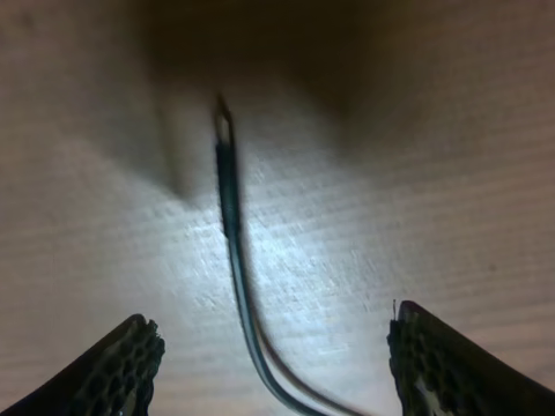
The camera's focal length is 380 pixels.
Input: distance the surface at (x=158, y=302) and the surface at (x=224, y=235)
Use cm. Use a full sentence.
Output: distance from the surface at (x=158, y=302) to the surface at (x=224, y=235) is roughly 3.9 centimeters
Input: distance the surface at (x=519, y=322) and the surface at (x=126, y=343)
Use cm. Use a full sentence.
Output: distance from the surface at (x=519, y=322) to the surface at (x=126, y=343) is roughly 15.4 centimeters
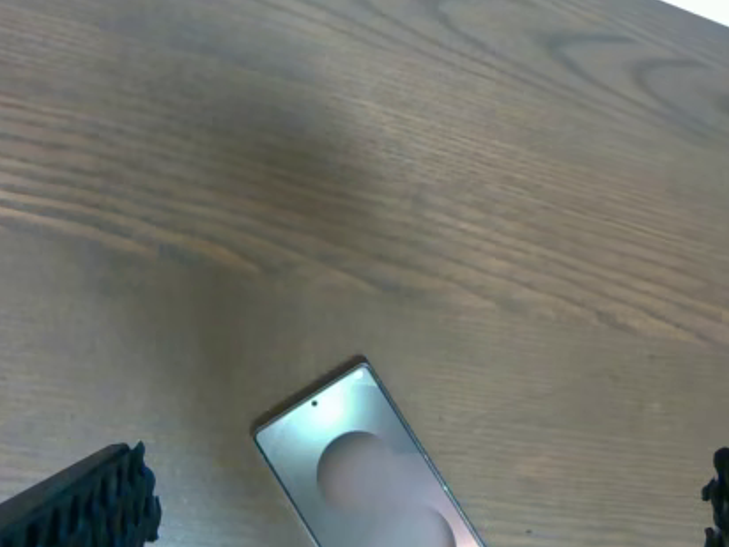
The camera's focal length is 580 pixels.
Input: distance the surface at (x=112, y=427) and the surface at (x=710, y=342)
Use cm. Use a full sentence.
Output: distance from the surface at (x=112, y=427) to the surface at (x=710, y=342) is roughly 42.1 centimeters
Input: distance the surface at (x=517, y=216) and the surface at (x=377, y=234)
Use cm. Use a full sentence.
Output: distance from the surface at (x=517, y=216) to the surface at (x=377, y=234) is roughly 11.0 centimeters
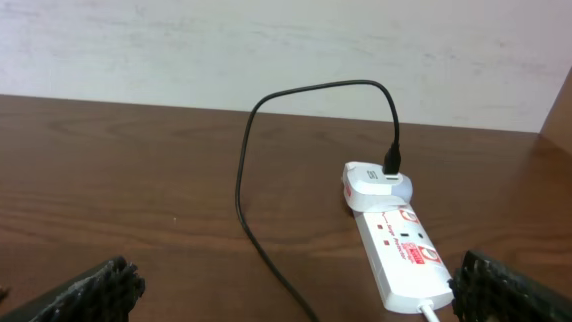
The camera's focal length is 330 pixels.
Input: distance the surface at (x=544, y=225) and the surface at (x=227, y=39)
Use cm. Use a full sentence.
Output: distance from the surface at (x=544, y=225) to the surface at (x=227, y=39) is roughly 52.9 centimeters
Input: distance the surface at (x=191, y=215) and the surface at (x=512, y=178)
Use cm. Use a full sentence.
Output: distance from the surface at (x=191, y=215) to the surface at (x=512, y=178) is roughly 45.8 centimeters
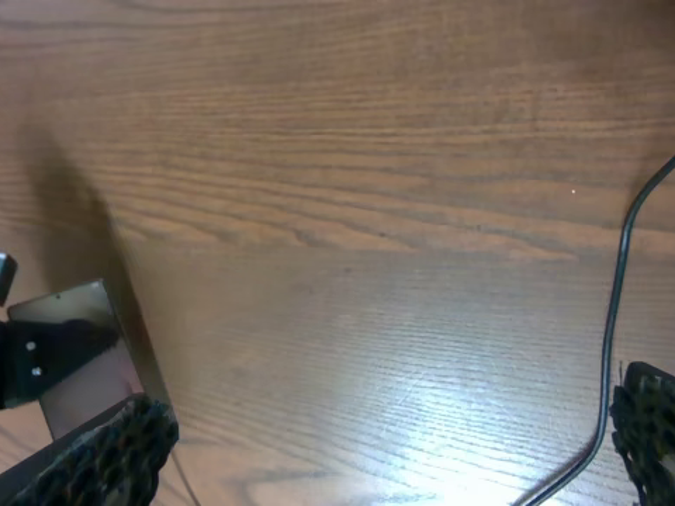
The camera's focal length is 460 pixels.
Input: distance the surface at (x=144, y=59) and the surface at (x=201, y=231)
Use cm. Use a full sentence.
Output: distance from the surface at (x=144, y=59) to the surface at (x=201, y=231) is roughly 17.8 centimeters
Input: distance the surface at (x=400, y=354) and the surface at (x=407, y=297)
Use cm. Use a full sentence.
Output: distance from the surface at (x=400, y=354) to the surface at (x=407, y=297) is roughly 4.4 centimeters
